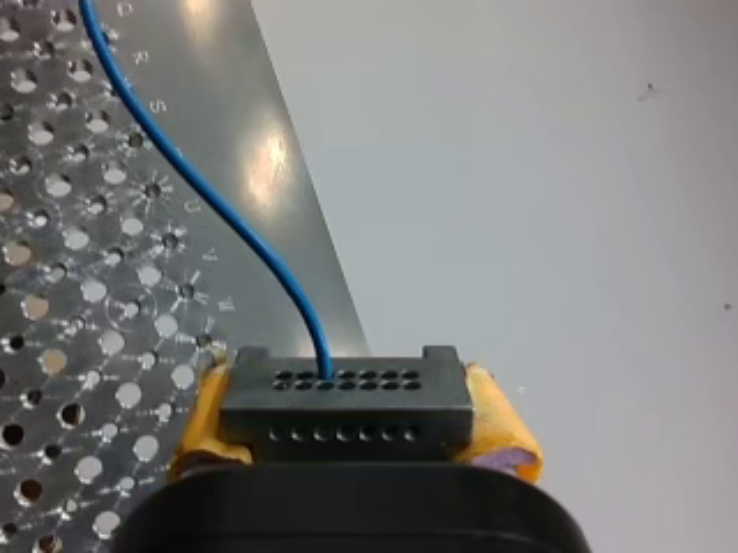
Question: Find the depth of the spot at pixel (88,208).
[a] 352 mm
[b] 125 mm
[c] 249 mm
[d] 176 mm
Answer: [c]

Question: how far is the spot at pixel (492,137) from the spot at pixel (639,349) in real life
[a] 581 mm
[b] 391 mm
Answer: [b]

Question: How far off is the spot at pixel (676,517) from whoever took this picture?
[a] 1048 mm
[b] 549 mm
Answer: [a]

Question: Measure how much further back the spot at pixel (639,349) is relative to the spot at pixel (114,118).
[a] 416 mm
[b] 1607 mm
[c] 818 mm
Answer: [c]

Question: Could you estimate how much farther the spot at pixel (616,213) is from the camera than the spot at pixel (162,254)?
[a] 850 mm
[b] 1219 mm
Answer: [a]

